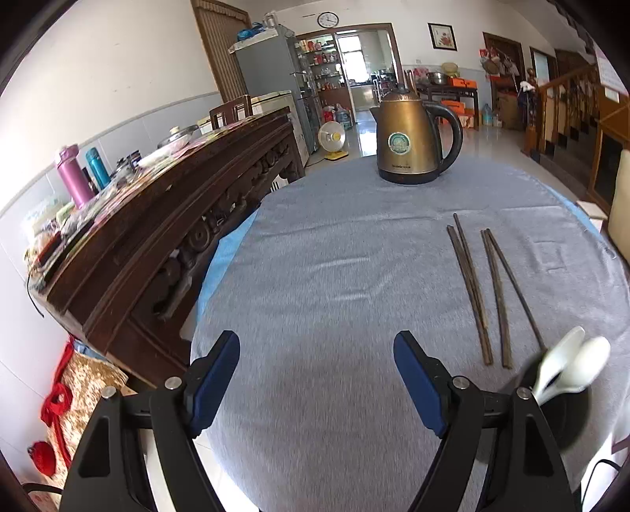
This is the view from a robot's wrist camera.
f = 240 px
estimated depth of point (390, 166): 19.5 inches
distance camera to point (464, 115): 108.6 inches
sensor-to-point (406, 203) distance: 17.5 inches
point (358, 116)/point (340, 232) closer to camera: point (340, 232)
